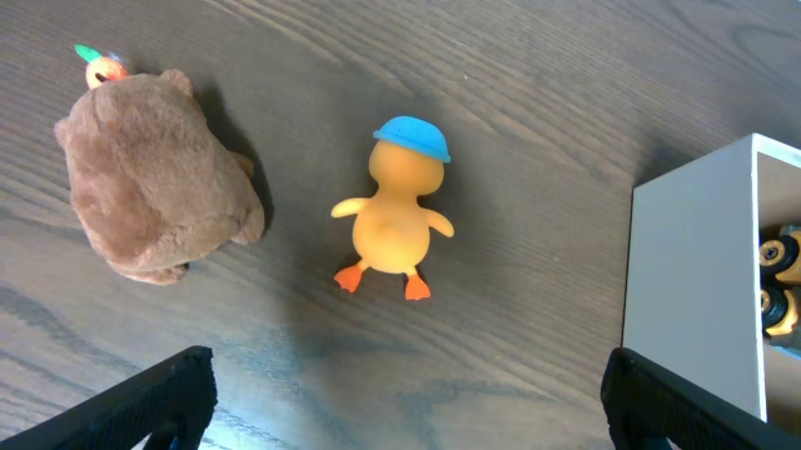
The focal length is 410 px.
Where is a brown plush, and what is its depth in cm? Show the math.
Position in the image: (165, 200)
Edge pixels: (108, 82), (200, 258)
Size in pixels = sqrt((200 - 108)^2 + (258 - 82)^2) = 199 px
Actual size ≈ 9.6 cm
Depth = focal length * actual size / size in pixels = 410 * 9.6 / 199 = 19.8 cm
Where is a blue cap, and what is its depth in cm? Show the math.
Position in the image: (407, 131)
Edge pixels: (385, 124), (446, 145)
Size in pixels = sqrt((446 - 385)^2 + (145 - 124)^2) = 65 px
Actual size ≈ 4.2 cm
Depth = focal length * actual size / size in pixels = 410 * 4.2 / 65 = 26.5 cm
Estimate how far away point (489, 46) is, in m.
0.35
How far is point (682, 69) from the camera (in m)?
0.40
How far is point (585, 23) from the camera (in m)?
0.39
